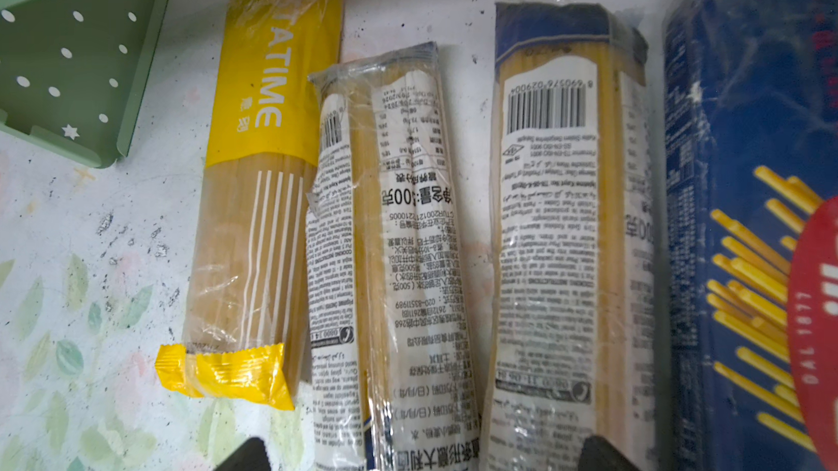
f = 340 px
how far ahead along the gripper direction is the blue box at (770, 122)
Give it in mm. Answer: 61mm ahead.
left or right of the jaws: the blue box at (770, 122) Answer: I'm going with right.
